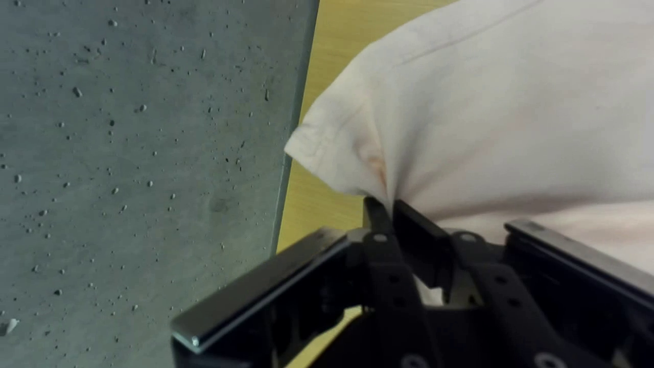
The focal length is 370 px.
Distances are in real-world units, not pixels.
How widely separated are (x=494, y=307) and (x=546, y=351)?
0.63 inches

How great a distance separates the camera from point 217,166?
0.30 m

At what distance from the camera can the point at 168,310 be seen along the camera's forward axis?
0.30 m

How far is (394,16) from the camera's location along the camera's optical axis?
1.123 feet

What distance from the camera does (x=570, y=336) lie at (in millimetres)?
102

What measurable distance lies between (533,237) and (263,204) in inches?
12.05

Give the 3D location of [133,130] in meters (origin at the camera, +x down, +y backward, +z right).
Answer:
(-0.032, -0.223, -0.115)

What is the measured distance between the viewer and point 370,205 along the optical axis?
0.16 metres

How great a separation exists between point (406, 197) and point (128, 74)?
0.548 ft

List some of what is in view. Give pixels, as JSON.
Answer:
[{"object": "fabric", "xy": [511, 117]}]

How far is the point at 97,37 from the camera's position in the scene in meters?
0.19

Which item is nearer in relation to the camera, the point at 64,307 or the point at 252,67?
the point at 64,307

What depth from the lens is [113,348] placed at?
0.26 metres

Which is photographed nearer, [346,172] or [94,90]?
[346,172]

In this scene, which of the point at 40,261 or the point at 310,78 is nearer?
the point at 40,261

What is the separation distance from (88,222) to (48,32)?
0.10m

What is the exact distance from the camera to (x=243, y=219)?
364mm

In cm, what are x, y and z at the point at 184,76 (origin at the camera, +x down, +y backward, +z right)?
(-7.1, -24.7, -9.3)
